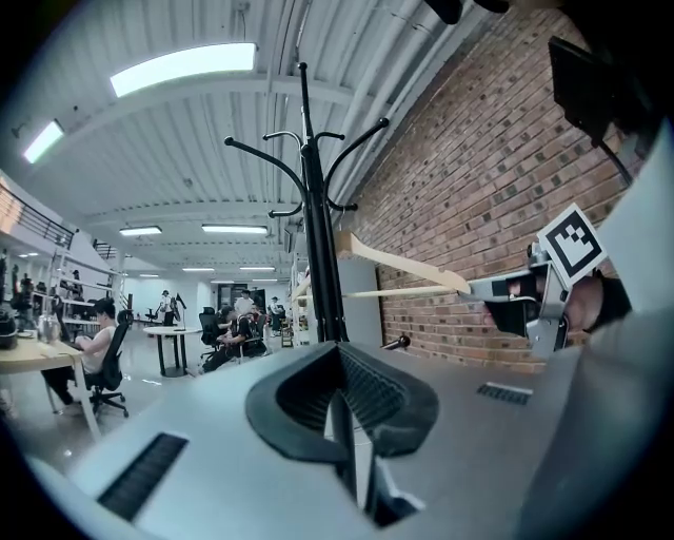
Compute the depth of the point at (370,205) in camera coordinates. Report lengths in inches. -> Depth: 64.8 in.
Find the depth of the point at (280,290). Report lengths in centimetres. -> Approximately 431.1 cm.
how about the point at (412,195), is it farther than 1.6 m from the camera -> No
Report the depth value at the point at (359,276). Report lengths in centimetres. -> 134.4 cm, roughly.
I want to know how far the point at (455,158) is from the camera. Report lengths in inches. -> 27.3 in from the camera.
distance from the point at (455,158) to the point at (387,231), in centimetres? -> I get 78.7 cm.
